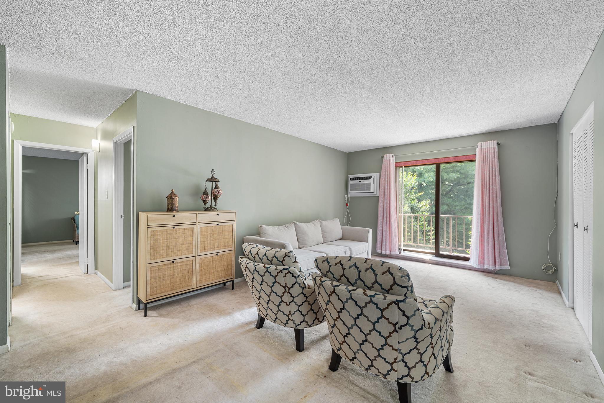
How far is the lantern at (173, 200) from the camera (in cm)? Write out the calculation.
Edge pixels: (172, 189), (172, 211)
Physical size ≈ 26.5 cm
Size in the image = 211 − 189 = 22 px
Focal length ≈ 230 px
Depth = focal length × physical size / size in the image = 230 × 26.5 / 22 = 277.0 cm
